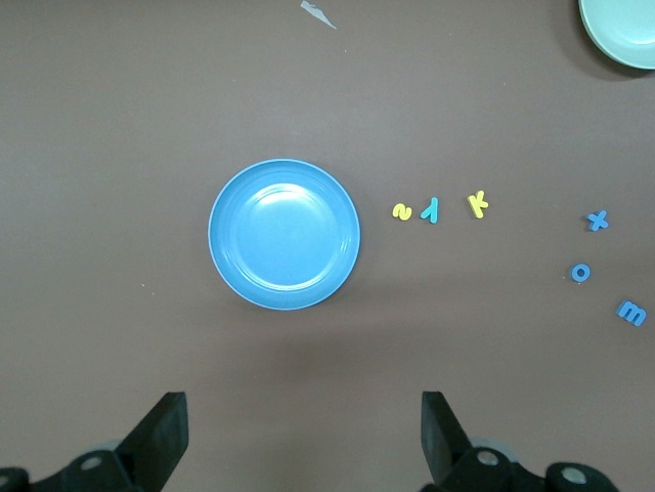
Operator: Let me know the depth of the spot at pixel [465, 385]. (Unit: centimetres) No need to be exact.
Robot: 57cm
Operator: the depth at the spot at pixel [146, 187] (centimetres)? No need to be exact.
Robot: 53cm
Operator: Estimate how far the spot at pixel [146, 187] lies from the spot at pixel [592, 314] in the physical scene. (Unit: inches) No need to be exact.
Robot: 25in
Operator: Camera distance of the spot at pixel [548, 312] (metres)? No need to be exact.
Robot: 0.56m
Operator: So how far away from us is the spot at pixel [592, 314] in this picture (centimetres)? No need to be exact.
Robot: 56cm
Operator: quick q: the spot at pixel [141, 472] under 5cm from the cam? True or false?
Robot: false
